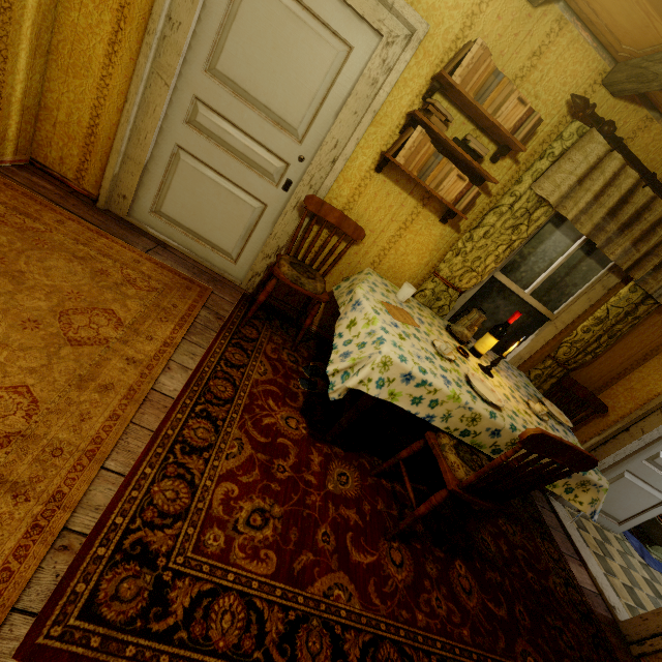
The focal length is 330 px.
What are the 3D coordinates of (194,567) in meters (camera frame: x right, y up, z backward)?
(-0.53, -0.93, -1.30)

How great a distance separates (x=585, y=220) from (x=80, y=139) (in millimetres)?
3930

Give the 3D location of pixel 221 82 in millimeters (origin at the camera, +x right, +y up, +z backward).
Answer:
(-790, 1801, -2396)

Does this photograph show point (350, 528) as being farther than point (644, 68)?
No

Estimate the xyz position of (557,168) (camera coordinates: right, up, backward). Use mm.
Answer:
(1622, 1169, -2375)

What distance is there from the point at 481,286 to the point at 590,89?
1529mm

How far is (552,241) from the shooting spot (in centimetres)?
289

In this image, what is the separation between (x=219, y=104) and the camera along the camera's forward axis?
245 cm

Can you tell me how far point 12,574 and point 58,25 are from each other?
3.14 m

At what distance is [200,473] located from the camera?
1.59 m

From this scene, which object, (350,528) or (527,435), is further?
(350,528)

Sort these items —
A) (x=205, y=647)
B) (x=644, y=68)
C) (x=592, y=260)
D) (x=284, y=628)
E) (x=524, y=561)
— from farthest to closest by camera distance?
(x=592, y=260) > (x=524, y=561) > (x=644, y=68) > (x=284, y=628) > (x=205, y=647)

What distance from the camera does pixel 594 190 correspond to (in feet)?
7.95

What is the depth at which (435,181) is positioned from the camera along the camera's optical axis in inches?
94.7

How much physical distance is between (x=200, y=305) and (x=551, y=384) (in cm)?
346

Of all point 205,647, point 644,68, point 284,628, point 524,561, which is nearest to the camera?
point 205,647

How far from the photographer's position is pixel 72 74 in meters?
2.34

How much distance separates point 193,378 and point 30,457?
0.83 meters

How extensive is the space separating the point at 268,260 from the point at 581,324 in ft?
9.69

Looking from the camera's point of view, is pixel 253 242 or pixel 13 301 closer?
pixel 13 301

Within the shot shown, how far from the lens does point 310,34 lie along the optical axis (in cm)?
223

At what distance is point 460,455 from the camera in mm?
1920

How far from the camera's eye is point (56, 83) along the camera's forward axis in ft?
7.76
